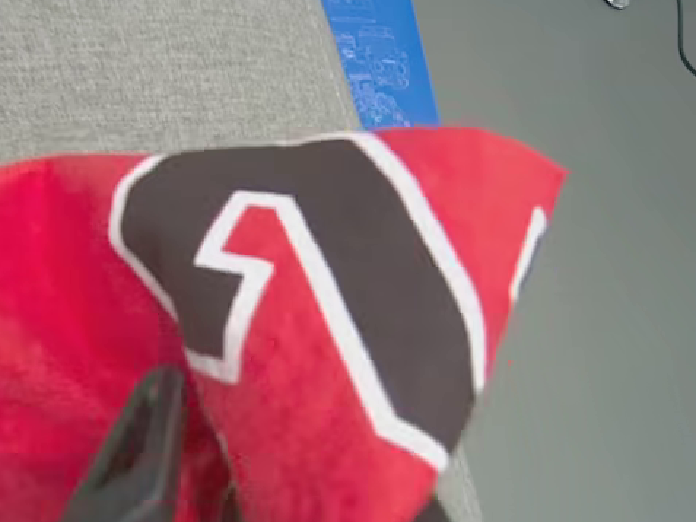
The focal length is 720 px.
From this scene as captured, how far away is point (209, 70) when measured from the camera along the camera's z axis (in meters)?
0.22

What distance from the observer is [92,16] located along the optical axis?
0.20m

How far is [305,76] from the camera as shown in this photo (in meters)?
0.24

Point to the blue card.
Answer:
[377,48]

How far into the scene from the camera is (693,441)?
0.90 meters

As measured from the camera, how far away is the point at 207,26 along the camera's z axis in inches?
8.85

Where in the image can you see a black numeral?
[374,238]

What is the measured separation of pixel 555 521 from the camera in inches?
29.69
